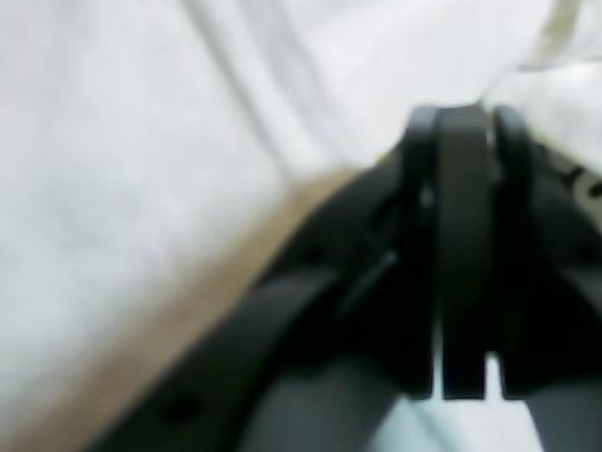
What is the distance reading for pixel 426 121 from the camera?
114 millimetres

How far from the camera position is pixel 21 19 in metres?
0.124

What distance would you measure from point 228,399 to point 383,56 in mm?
102

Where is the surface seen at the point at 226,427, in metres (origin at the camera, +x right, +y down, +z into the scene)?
(-0.006, 0.018, 0.066)

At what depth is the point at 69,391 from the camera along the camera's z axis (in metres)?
0.130

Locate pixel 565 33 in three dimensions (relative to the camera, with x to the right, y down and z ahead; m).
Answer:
(0.062, -0.045, 0.153)

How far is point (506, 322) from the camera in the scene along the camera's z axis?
0.097 meters

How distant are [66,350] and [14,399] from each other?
10 millimetres

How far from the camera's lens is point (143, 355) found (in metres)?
0.132

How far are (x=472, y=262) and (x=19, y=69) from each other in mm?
80

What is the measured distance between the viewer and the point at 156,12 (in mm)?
128

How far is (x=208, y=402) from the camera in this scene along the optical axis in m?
0.070

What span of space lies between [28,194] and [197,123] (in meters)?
0.029

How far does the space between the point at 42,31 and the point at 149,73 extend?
0.017m

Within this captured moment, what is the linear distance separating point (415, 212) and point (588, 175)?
8.8 centimetres

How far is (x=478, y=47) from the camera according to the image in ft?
0.509

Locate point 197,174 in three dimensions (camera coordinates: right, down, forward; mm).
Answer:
(-18, -10, 134)

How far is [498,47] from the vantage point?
0.511 ft
